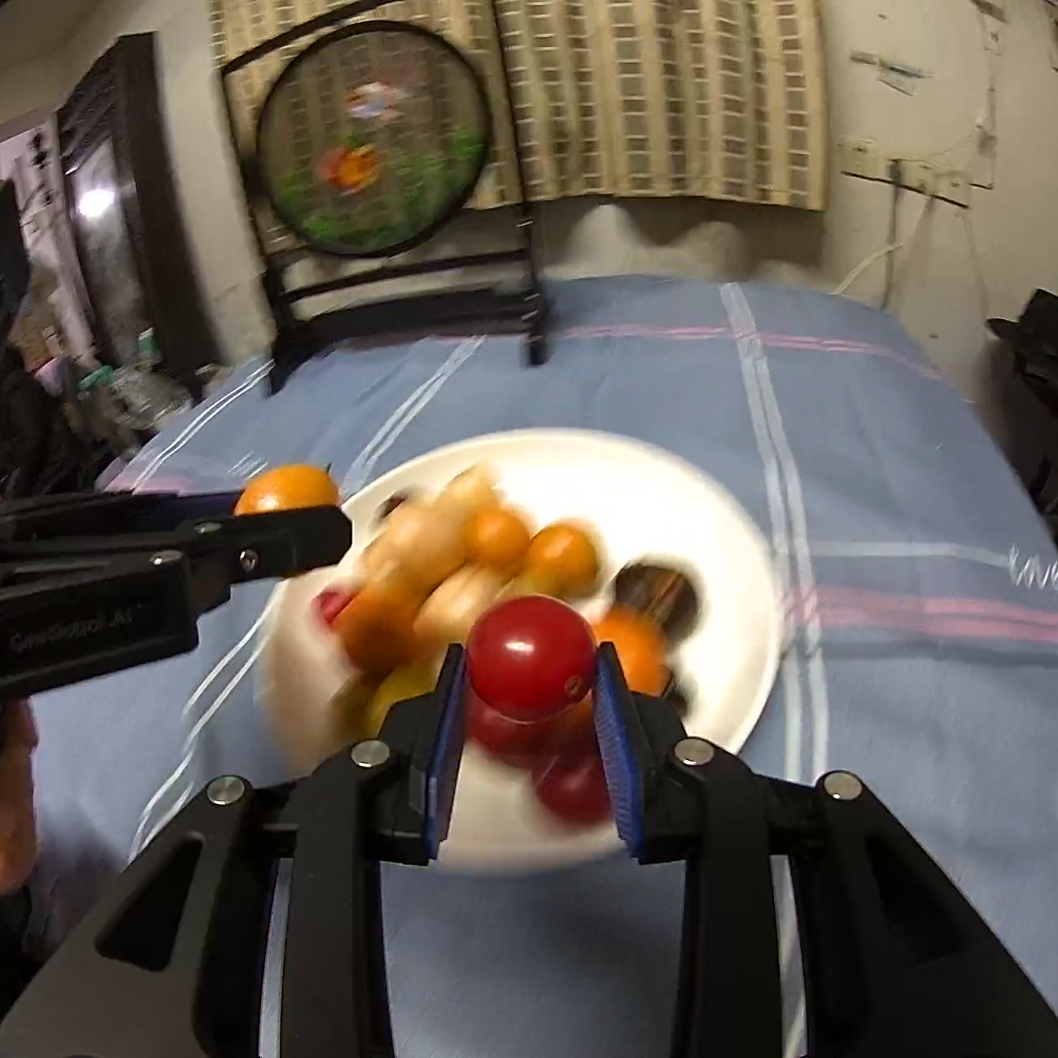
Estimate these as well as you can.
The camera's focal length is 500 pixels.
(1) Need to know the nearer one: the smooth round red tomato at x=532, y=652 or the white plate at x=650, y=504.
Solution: smooth round red tomato
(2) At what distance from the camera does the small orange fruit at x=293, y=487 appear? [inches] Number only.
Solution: 5.4
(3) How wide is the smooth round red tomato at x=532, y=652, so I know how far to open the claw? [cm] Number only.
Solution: 2.9
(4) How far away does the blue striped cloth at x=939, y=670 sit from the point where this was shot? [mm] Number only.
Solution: 183
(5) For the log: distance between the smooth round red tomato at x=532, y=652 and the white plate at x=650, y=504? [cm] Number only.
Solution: 19.9
